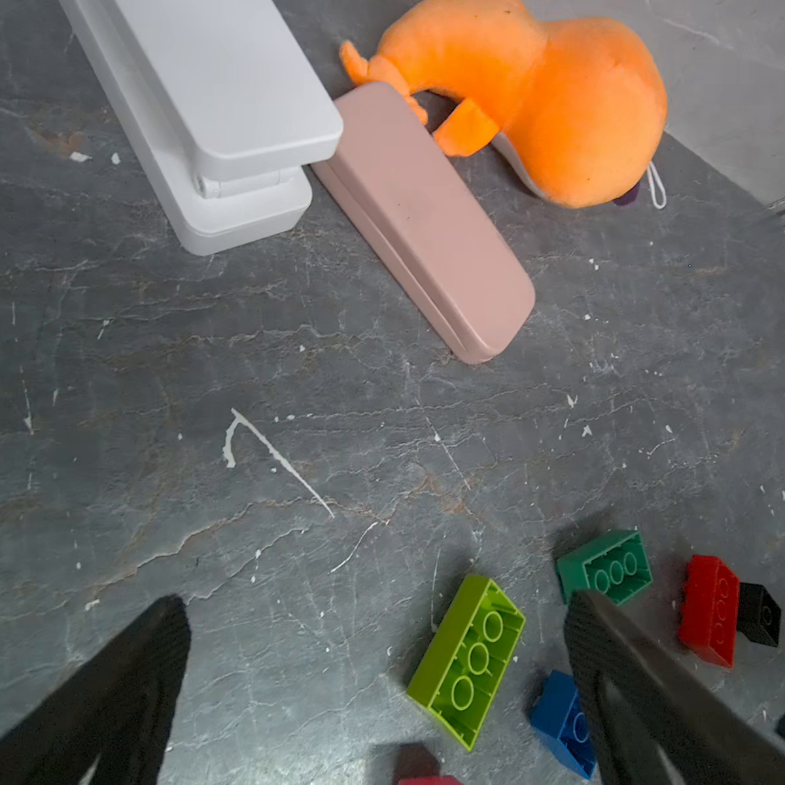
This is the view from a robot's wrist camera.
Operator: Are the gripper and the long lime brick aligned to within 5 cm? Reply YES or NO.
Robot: NO
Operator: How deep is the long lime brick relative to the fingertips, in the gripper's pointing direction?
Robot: 7.1 cm
